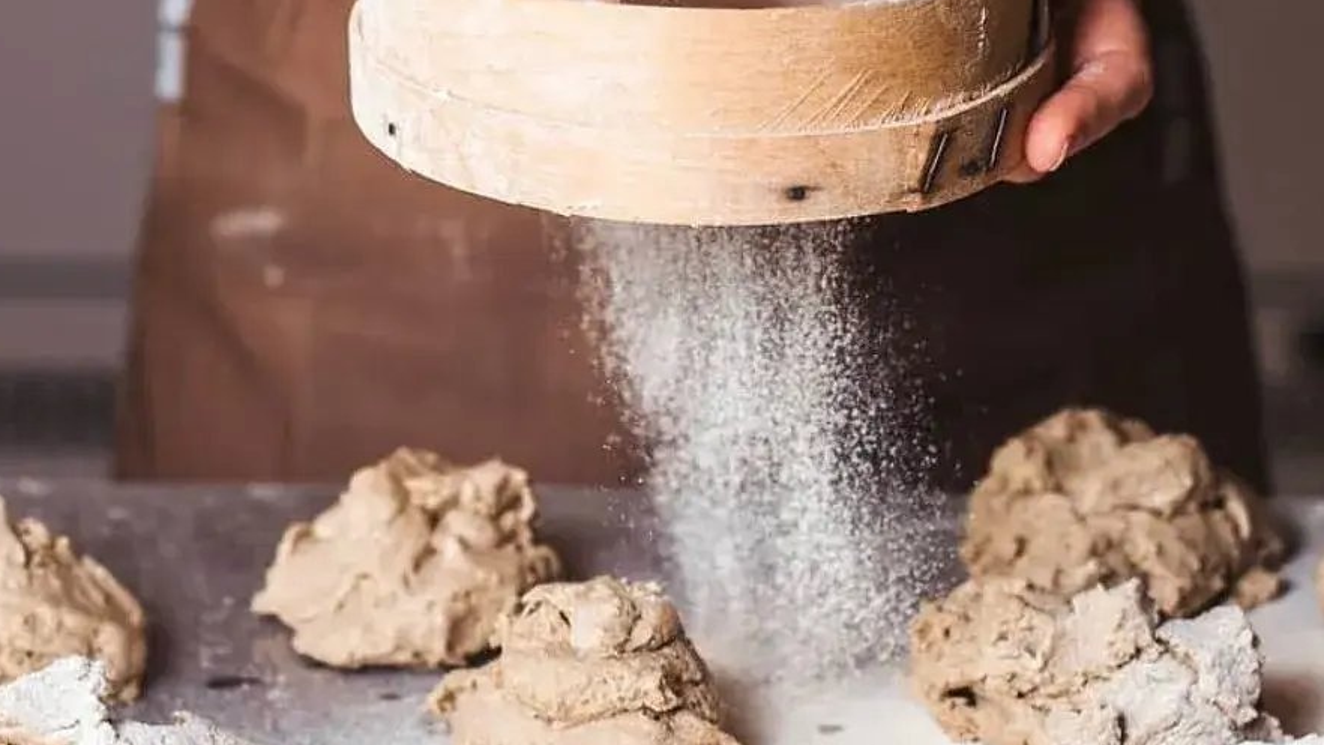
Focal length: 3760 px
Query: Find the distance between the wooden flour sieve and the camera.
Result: ~1.037 m.
